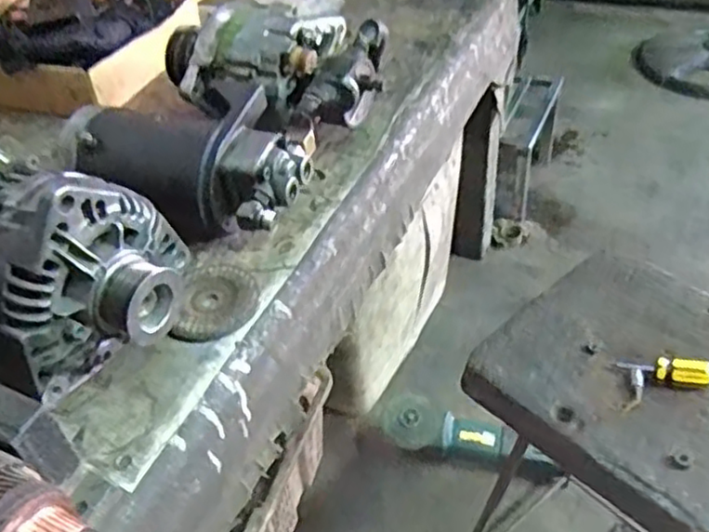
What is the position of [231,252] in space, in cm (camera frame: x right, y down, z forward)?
(-12.4, -1.4, 68.9)

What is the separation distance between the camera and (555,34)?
7.351ft

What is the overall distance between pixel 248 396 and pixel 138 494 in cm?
13.0

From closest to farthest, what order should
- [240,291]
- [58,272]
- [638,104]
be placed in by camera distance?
[58,272] < [240,291] < [638,104]

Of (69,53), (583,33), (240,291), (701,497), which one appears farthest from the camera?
(583,33)

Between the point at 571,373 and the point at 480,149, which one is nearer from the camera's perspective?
the point at 571,373

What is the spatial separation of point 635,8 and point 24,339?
2.437 m

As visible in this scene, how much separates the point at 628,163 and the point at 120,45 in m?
1.292

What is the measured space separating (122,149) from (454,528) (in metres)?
0.729

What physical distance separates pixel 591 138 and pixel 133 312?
1.560 m

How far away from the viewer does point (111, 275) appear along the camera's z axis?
0.516 metres

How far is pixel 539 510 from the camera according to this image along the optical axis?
103.5 cm

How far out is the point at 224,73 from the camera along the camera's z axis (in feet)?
2.481

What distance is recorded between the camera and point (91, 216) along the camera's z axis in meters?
0.504

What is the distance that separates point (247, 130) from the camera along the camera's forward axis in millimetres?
670

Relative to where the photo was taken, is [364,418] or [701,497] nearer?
[701,497]

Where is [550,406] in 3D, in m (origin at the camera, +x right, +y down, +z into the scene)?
(0.175, 0.126, 0.622)

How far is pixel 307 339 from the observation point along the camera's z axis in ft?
2.205

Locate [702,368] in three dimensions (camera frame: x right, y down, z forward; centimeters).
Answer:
(30.1, 8.9, 60.6)

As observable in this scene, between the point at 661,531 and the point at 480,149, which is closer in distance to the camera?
the point at 661,531

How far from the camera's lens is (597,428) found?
0.600 metres

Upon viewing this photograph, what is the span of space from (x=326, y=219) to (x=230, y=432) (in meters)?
0.251

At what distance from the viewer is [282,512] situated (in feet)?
2.885
